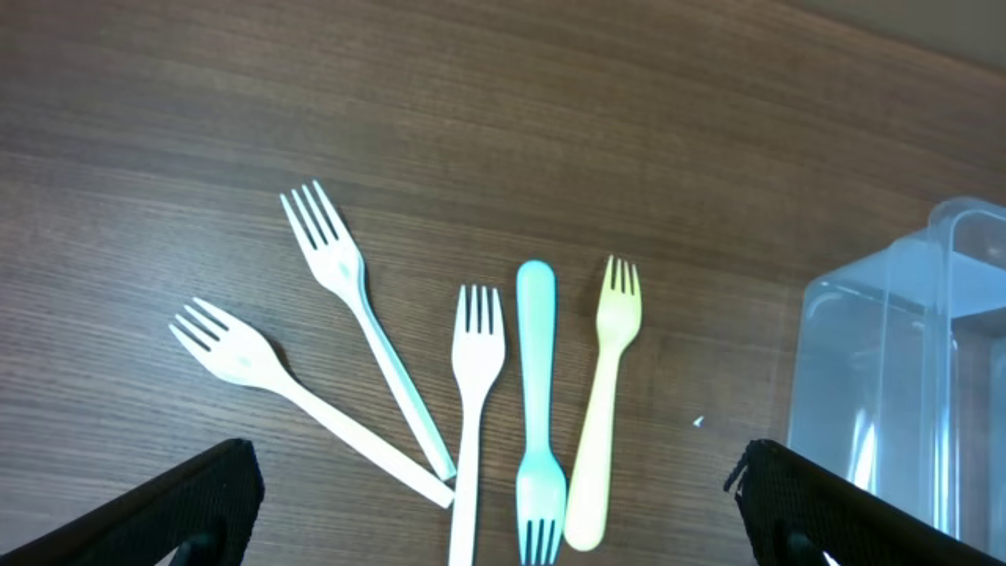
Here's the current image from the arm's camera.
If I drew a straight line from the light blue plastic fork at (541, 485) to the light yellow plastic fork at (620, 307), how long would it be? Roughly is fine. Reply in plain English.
The estimated distance from the light yellow plastic fork at (620, 307) to the light blue plastic fork at (541, 485) is 4 inches.
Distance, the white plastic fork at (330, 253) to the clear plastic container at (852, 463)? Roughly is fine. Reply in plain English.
Going straight from the white plastic fork at (330, 253) to the clear plastic container at (852, 463) covers 13 inches.
